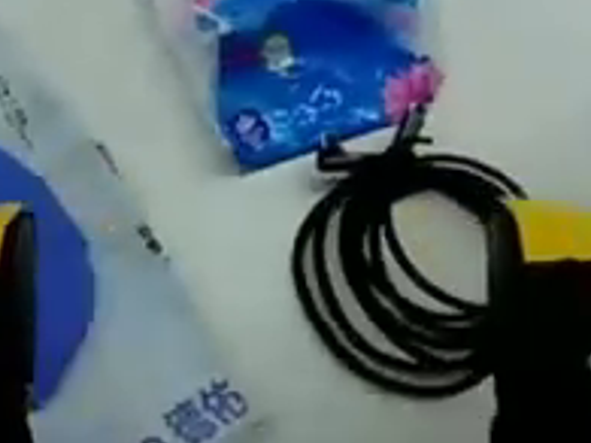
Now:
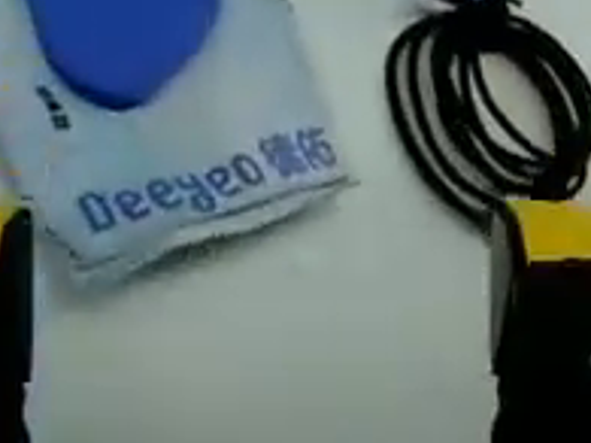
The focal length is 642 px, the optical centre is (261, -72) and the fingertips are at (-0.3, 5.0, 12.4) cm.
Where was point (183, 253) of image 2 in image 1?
out of view
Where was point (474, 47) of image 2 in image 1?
[385, 203]
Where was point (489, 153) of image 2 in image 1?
[415, 320]
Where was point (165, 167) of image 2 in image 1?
out of view
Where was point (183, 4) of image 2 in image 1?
[58, 293]
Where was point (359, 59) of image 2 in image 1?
[258, 274]
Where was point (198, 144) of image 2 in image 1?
[105, 435]
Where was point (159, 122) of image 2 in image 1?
[64, 422]
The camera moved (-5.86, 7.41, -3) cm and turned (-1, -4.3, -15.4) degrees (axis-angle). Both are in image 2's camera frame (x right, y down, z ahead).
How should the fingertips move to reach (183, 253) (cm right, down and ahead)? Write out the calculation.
In image 1: out of view, so can't triangulate
Estimated depth ≈ 18.0 cm
Right of the camera ≈ -2.4 cm
Down from the camera ≈ 10.1 cm
From the fingertips = (right, down, depth) − fingertips = (-2.4, 10.1, 18.0) − (-0.3, 5.0, 12.4) = (-2.1, 5.1, 5.6) cm
If I closed now, would that point be between the fingertips? no
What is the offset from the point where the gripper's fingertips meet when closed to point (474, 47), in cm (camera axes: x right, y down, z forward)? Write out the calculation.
In image 1: (385, 203)
Lens distortion: too large to triangulate
Estimated depth ≈ 28.5 cm
Right of the camera ≈ 9.9 cm
Down from the camera ≈ 5.5 cm
From the fingertips = (right, down, depth) − fingertips = (9.9, 5.5, 28.5) − (-0.3, 5.0, 12.4) = (10.2, 0.5, 16.1) cm
If I closed now, would that point be between the fingertips? no
